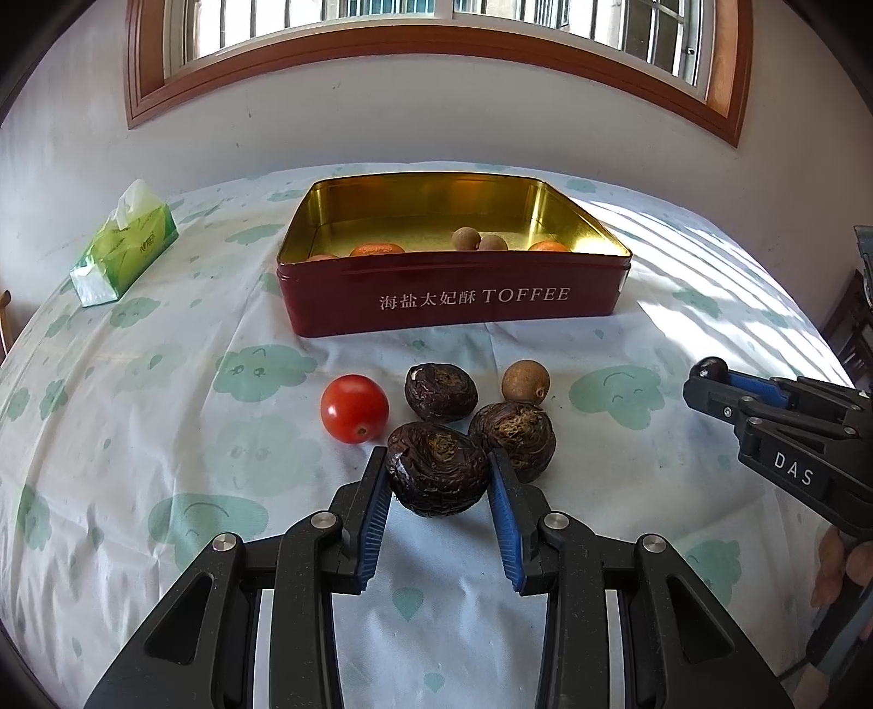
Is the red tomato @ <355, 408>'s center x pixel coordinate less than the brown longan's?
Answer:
yes
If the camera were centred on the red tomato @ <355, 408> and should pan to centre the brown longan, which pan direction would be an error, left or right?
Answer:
left
